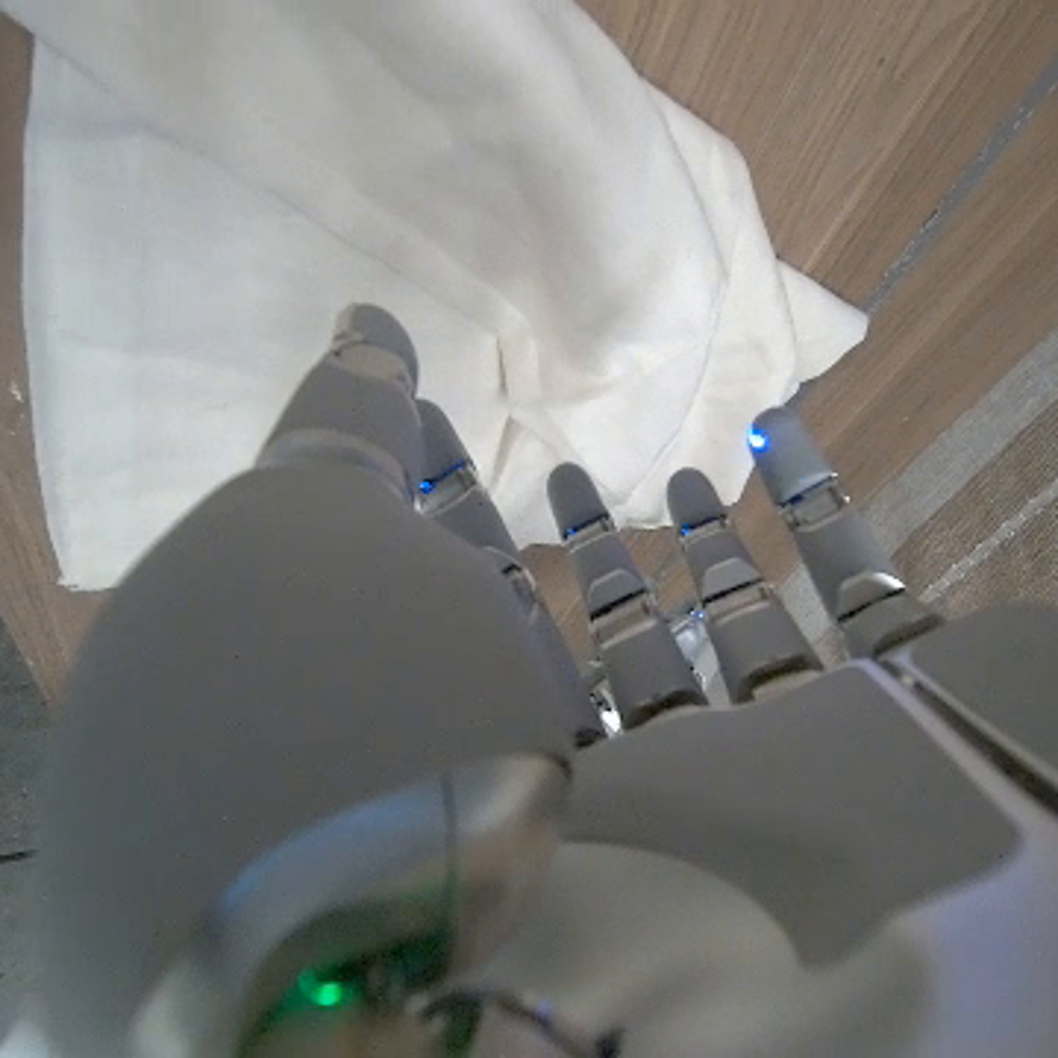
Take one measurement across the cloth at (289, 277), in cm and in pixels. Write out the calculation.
Physical span ~ 27.7 cm
Opposite edges: (23, 295), (768, 246)
Apparent span = sqrt((768 - 23)**2 + (295 - 246)**2) = 747 px
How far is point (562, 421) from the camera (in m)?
0.31
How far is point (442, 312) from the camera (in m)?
0.27
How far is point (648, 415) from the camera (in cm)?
31.7
